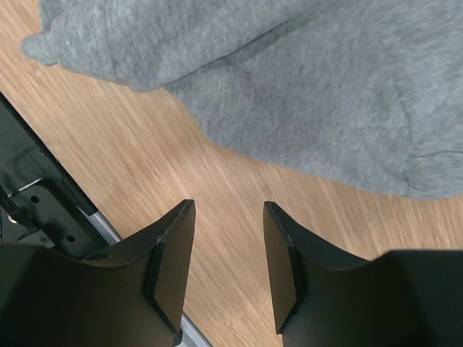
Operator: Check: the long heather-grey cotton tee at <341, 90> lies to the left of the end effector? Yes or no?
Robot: No.
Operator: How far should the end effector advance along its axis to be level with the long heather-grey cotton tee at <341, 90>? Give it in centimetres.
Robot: 7.7 centimetres.
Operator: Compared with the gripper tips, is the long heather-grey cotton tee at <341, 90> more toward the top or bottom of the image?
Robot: Top.
